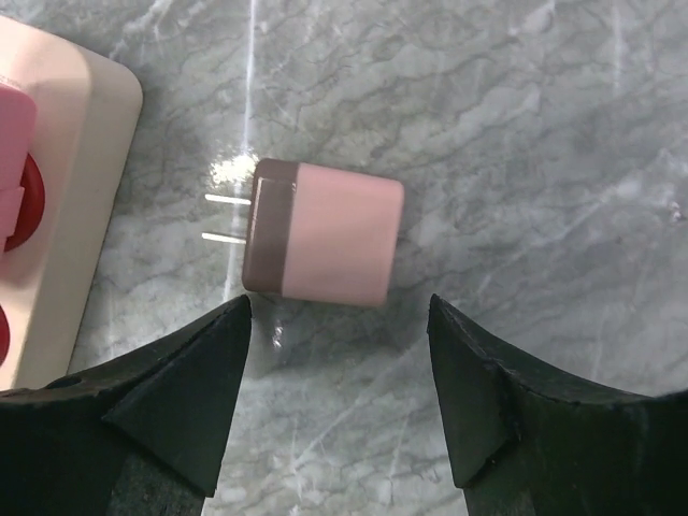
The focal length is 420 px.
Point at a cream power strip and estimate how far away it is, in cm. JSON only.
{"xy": [65, 205], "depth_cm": 12.5}
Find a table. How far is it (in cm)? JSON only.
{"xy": [516, 129], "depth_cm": 14.5}
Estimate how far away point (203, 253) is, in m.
0.152
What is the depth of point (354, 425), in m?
0.164
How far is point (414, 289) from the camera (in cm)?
15.4
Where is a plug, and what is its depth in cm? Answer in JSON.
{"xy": [324, 240], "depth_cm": 12.4}
